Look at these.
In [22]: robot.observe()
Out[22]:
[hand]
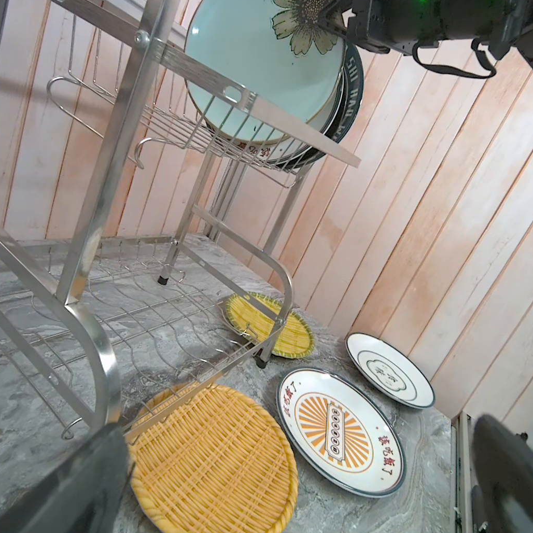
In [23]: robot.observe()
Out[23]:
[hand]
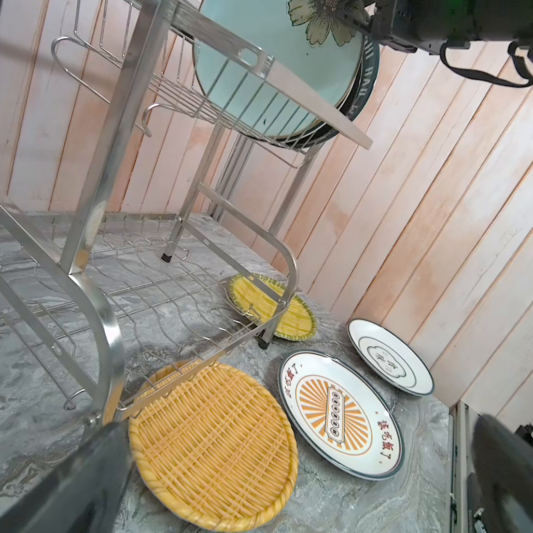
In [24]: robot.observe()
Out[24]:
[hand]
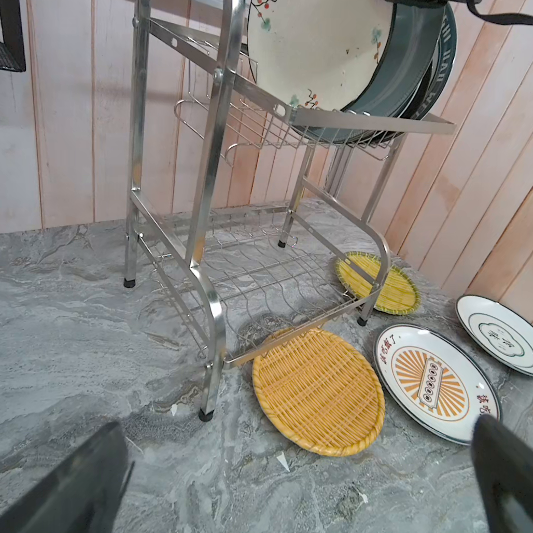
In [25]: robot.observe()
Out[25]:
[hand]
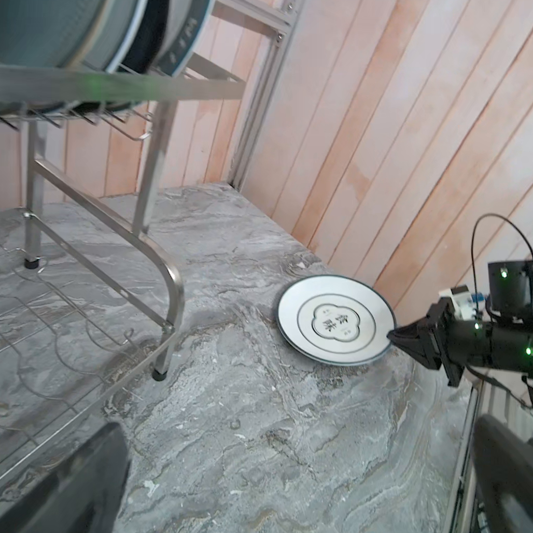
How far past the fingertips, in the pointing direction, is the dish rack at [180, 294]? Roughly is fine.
24 centimeters
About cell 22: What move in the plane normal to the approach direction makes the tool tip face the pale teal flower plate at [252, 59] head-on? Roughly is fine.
left: 5 centimeters, up: 8 centimeters
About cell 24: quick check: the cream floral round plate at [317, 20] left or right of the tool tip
right
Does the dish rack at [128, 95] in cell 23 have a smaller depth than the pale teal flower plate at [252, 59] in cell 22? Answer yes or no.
yes
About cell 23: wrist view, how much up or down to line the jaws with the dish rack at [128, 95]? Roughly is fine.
up: 7 centimeters
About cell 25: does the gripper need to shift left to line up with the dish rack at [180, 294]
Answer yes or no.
yes
